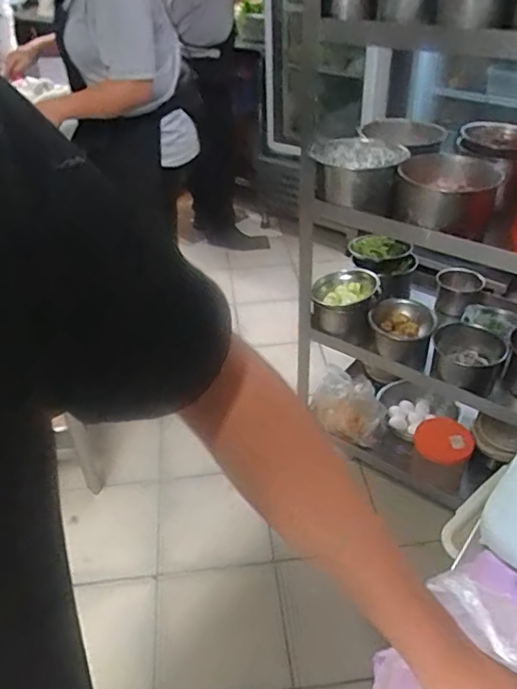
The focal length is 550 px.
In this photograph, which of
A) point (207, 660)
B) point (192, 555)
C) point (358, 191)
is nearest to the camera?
point (358, 191)

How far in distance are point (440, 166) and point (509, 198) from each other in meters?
0.154

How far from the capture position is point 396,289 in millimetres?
1417

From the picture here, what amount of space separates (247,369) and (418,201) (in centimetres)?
86.8

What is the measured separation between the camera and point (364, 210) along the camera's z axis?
1193 mm

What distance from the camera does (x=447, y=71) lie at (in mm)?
2485

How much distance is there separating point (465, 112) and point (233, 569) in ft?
7.516

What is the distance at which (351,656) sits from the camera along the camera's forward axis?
4.093 ft

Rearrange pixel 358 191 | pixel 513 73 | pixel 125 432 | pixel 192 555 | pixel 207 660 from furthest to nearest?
pixel 513 73, pixel 125 432, pixel 192 555, pixel 207 660, pixel 358 191

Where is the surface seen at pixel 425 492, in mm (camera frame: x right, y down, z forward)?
(463, 409, 1529)

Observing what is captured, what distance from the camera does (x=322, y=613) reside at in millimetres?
1331

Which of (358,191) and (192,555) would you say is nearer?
(358,191)

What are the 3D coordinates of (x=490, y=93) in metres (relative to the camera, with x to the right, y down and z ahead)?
(0.951, -1.031, 2.266)

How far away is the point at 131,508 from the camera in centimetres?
157.5

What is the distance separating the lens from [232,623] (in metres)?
1.351

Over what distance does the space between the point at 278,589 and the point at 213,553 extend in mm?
204

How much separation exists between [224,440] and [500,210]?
3.373 feet

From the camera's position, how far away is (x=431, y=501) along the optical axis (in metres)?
1.515

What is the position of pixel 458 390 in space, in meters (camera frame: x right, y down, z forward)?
(0.448, 0.103, 1.234)

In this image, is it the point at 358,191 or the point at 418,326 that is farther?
the point at 418,326

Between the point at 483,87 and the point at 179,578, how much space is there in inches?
88.12

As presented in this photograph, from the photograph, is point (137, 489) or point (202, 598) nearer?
point (202, 598)

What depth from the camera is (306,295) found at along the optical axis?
1.403 m
